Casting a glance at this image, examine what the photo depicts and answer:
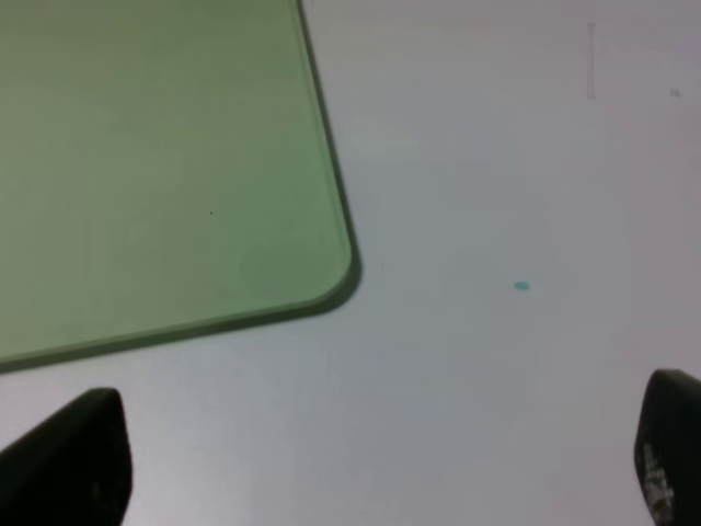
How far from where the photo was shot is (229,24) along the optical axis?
538 millimetres

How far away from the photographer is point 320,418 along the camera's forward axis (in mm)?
364

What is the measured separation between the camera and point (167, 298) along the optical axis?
0.41 meters

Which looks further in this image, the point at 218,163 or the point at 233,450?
the point at 218,163

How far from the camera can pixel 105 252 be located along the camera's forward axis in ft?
1.40

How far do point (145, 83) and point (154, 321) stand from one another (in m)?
0.20

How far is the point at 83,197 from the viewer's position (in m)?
0.45

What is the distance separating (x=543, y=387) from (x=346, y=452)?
11.3 centimetres

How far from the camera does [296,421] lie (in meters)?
0.36

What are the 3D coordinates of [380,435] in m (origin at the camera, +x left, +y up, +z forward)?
(-0.016, -0.094, 0.357)

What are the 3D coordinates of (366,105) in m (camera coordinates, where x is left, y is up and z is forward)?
(-0.012, 0.112, 0.487)

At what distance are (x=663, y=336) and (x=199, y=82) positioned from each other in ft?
1.19

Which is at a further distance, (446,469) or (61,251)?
(61,251)

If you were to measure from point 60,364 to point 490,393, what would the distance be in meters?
0.25

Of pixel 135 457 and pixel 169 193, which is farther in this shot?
pixel 169 193

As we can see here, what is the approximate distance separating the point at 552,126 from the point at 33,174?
0.36 m

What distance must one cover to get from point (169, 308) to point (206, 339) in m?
0.03

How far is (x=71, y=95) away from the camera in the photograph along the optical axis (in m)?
0.50

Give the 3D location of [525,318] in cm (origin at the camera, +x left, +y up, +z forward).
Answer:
(-10.2, -3.4, 39.0)

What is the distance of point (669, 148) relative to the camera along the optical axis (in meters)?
0.45

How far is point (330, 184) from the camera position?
444 mm
